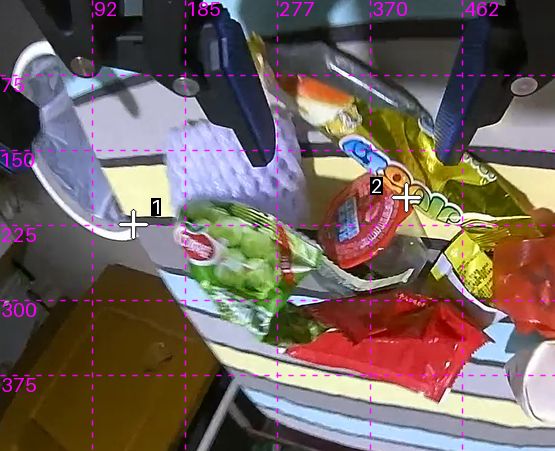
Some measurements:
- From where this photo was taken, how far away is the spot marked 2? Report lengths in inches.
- 5.3 in
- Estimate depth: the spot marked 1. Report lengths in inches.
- 11.4 in
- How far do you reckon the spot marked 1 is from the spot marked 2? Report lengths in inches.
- 9.1 in
